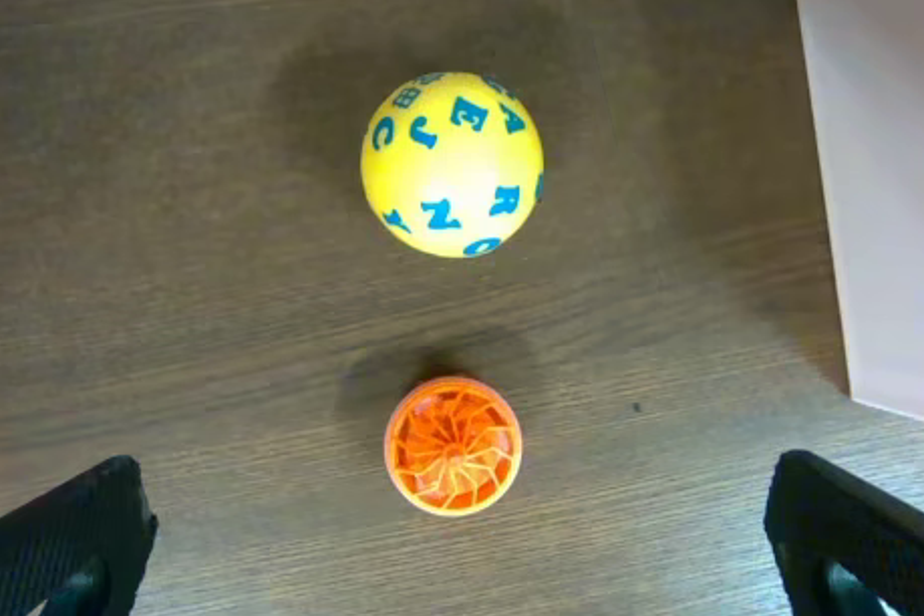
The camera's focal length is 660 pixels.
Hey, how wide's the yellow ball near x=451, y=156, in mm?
About 62 mm.
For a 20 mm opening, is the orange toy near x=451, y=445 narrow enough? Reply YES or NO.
NO.
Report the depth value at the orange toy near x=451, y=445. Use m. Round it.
About 0.24 m.
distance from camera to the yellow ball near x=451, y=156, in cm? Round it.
About 21 cm.
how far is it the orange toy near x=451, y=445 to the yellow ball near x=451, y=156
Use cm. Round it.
About 11 cm.
